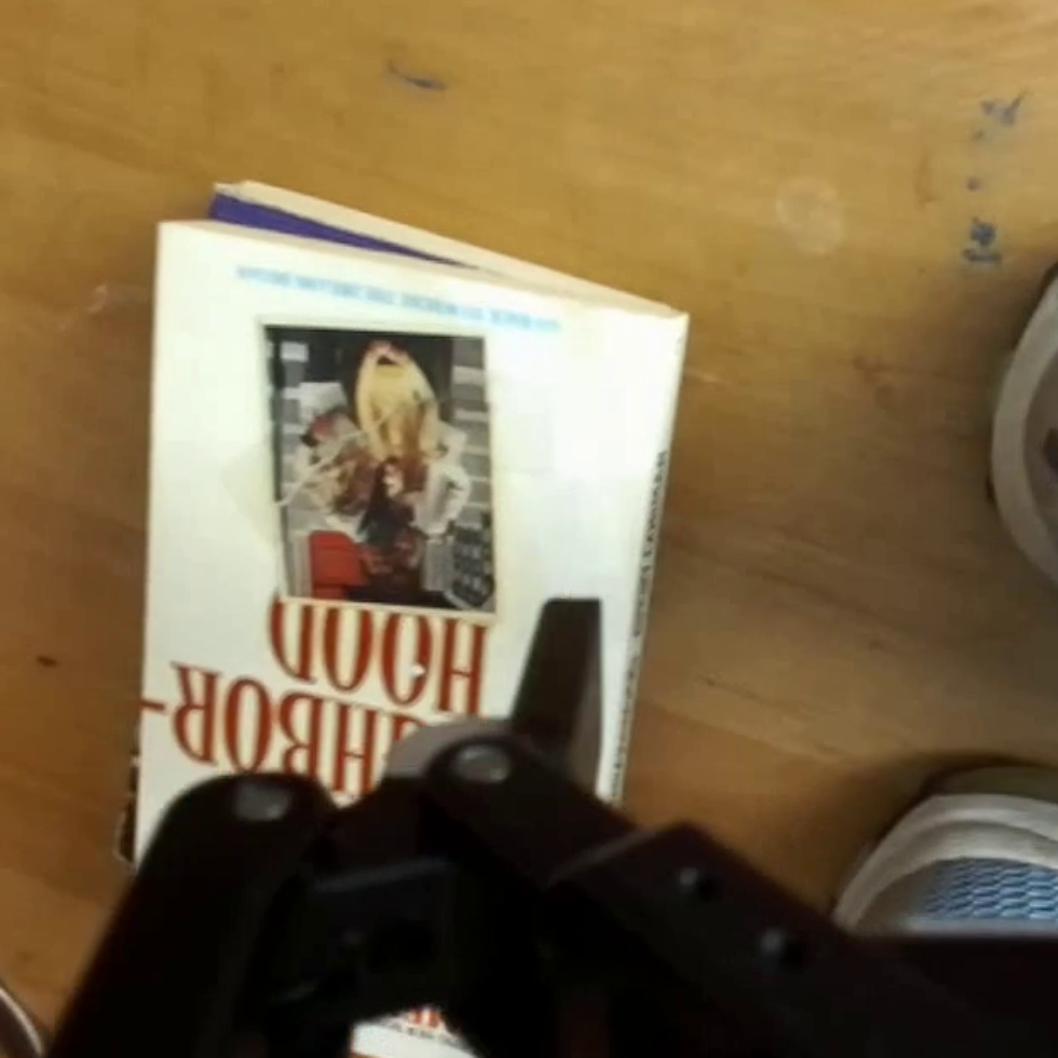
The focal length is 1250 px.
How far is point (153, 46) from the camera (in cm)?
29.1
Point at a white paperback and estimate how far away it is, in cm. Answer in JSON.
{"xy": [412, 392], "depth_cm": 24.6}
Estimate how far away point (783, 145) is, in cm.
26.6
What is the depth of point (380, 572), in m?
0.257
